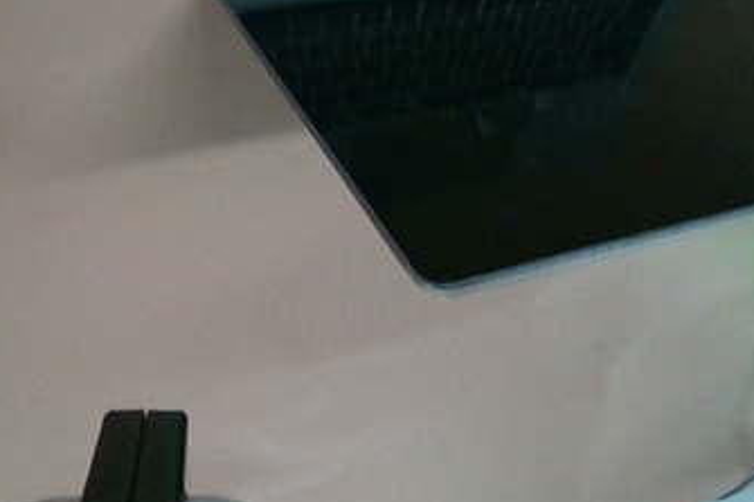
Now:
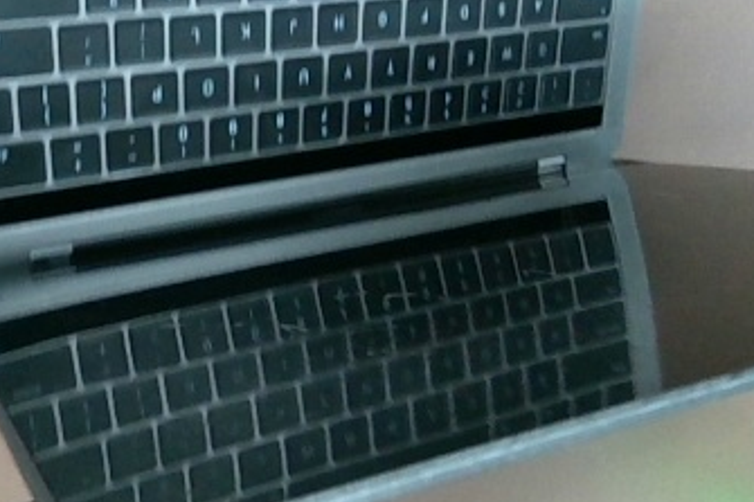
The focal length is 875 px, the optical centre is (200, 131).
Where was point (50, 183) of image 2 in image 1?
out of view
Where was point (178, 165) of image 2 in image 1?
out of view
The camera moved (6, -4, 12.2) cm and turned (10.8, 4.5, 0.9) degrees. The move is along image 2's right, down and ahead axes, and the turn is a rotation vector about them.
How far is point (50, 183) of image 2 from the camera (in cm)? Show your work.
In image 1: out of view, so can't triangulate
Estimated depth ≈ 29.1 cm
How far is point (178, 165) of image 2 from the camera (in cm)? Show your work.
In image 1: out of view, so can't triangulate
Estimated depth ≈ 30.7 cm
